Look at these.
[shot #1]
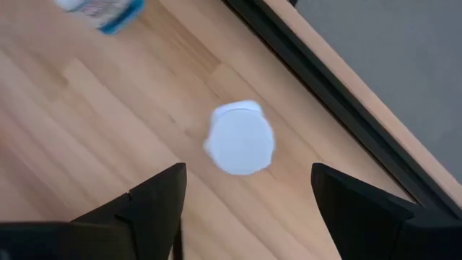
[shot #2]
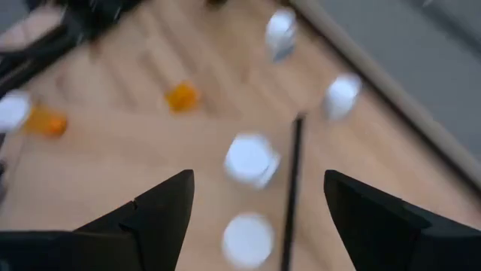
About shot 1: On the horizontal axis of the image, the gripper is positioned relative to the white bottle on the right.
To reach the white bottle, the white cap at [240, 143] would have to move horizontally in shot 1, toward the left.
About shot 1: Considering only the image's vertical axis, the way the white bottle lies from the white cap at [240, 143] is up.
